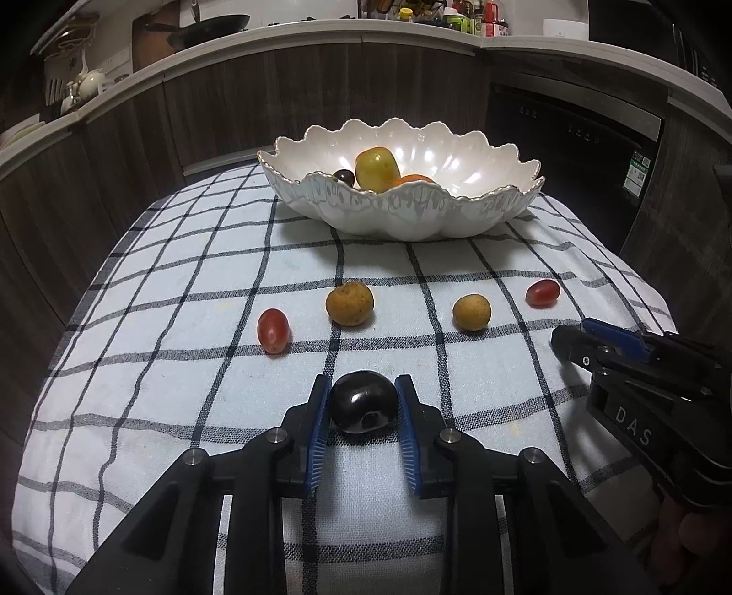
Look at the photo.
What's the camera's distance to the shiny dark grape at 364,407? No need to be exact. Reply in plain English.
The distance from the camera to the shiny dark grape at 364,407 is 10 centimeters.
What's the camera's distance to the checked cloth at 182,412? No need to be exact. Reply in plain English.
The distance from the camera to the checked cloth at 182,412 is 12 centimeters.
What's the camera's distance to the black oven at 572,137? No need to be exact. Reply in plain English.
The distance from the camera to the black oven at 572,137 is 40 centimeters.
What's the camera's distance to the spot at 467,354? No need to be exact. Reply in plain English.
The distance from the camera to the spot at 467,354 is 15 centimeters.
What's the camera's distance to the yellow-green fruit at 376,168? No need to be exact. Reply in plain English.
The distance from the camera to the yellow-green fruit at 376,168 is 25 centimeters.
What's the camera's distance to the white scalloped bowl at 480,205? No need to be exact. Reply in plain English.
The distance from the camera to the white scalloped bowl at 480,205 is 16 centimeters.
